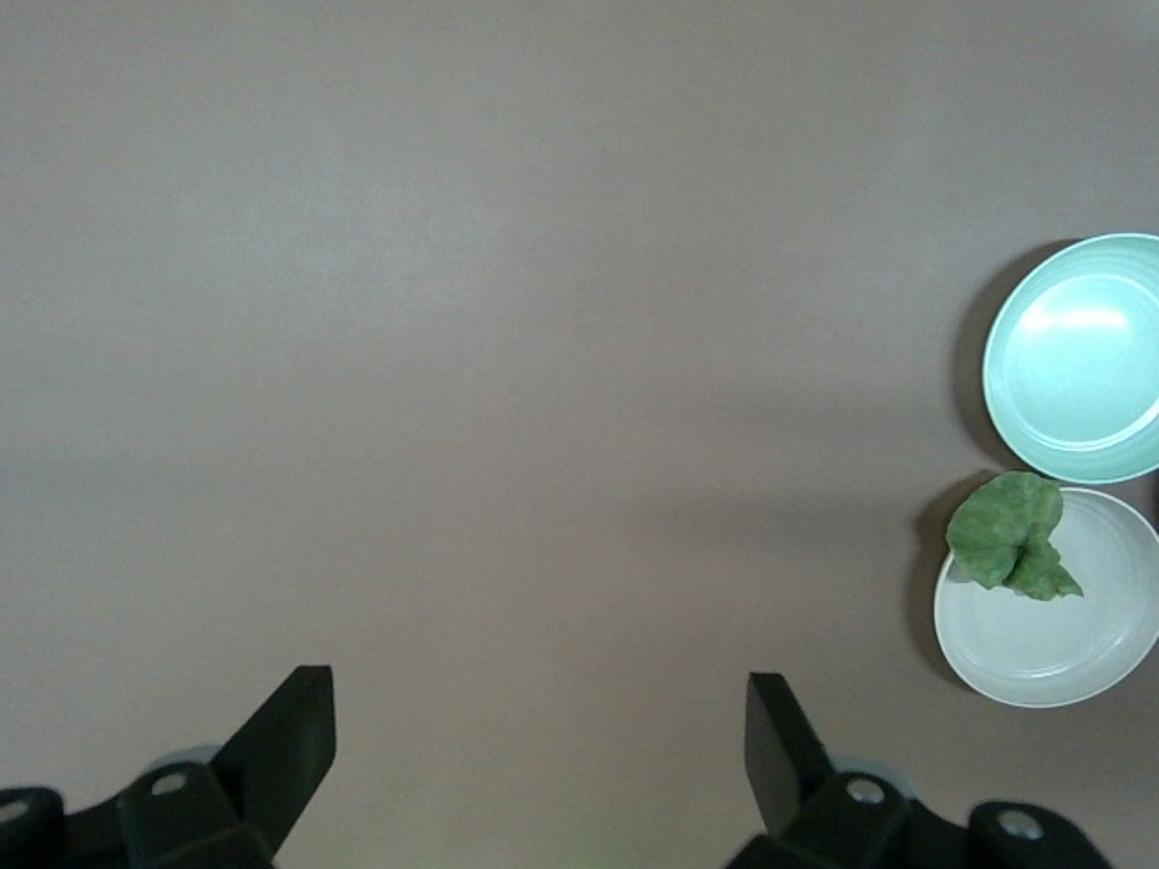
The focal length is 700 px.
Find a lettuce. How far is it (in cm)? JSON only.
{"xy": [1011, 533], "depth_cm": 55.9}
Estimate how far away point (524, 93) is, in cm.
54.4
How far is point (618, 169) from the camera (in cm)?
55.3
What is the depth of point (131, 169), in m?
0.559
